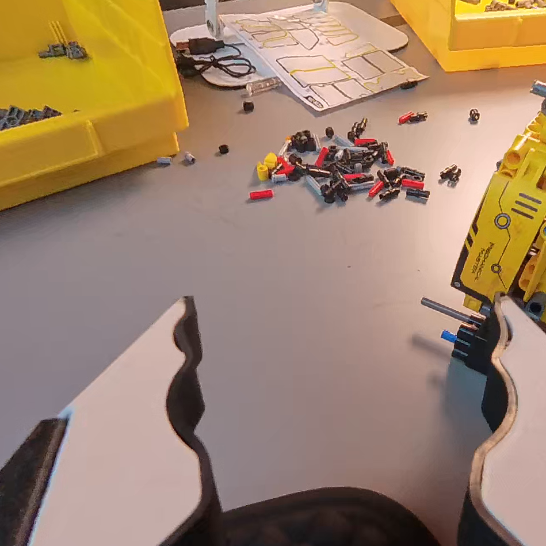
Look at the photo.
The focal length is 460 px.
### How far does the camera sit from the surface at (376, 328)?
0.245 meters

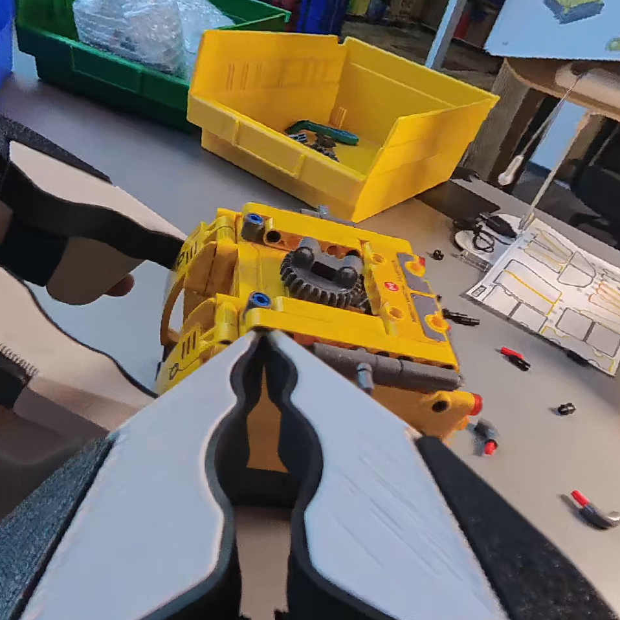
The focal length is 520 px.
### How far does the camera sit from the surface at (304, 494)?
0.097 meters

